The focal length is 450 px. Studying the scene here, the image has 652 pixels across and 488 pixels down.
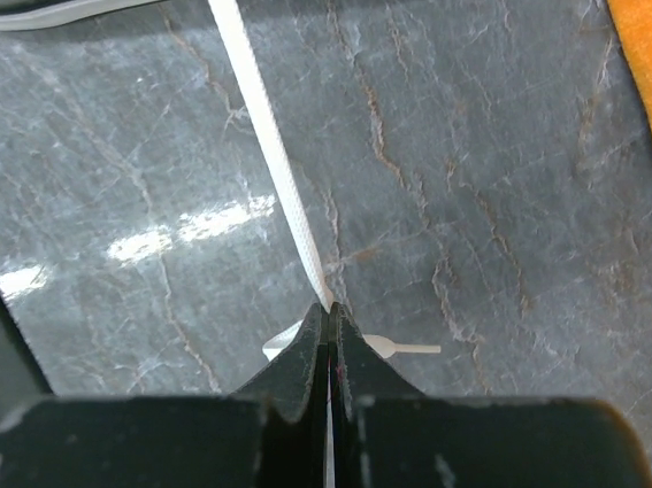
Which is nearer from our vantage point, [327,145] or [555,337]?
[327,145]

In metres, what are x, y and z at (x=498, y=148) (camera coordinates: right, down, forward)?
(0.066, -0.036, 0.170)

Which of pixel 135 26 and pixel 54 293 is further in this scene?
pixel 54 293

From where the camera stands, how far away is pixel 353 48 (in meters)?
0.160

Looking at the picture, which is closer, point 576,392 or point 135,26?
point 135,26

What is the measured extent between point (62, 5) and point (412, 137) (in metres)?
0.121

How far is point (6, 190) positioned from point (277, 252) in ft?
0.350

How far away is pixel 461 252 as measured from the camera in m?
0.182

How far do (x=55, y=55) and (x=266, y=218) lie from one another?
0.306 ft

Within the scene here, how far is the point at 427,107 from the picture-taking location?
166mm

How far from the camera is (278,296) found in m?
0.187

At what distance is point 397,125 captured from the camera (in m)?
0.167

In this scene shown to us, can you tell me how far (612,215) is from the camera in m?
0.177

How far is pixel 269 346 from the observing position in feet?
0.632

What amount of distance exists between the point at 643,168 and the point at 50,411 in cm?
20.4

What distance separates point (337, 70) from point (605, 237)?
0.413 feet

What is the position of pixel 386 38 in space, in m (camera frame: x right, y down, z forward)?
(0.022, -0.072, 0.159)

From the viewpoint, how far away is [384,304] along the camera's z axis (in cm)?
18.8

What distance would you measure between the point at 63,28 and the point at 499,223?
0.574ft

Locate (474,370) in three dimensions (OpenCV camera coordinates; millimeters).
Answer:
(66, 56, 198)

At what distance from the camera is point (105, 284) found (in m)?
0.186
